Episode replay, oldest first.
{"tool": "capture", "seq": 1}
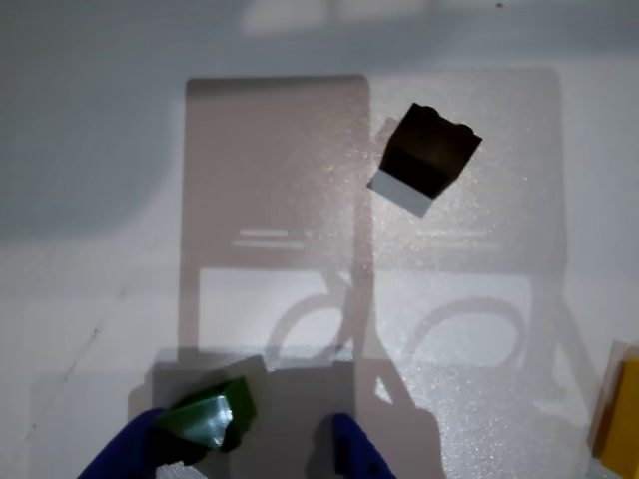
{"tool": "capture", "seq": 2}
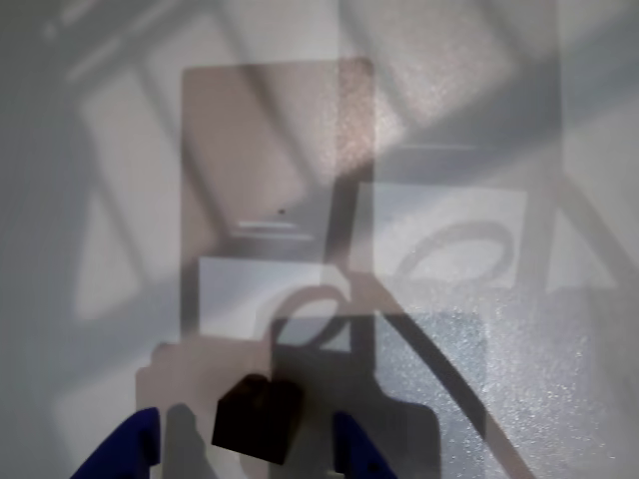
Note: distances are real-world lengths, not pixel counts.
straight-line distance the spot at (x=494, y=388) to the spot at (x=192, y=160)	12 cm
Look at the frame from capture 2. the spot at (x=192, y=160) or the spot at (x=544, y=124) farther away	the spot at (x=192, y=160)
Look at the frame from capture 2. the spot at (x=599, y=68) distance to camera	9 cm
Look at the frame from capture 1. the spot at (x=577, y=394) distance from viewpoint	11 cm
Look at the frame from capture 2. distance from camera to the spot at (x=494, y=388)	10 cm
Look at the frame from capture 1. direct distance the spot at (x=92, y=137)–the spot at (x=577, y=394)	19 cm
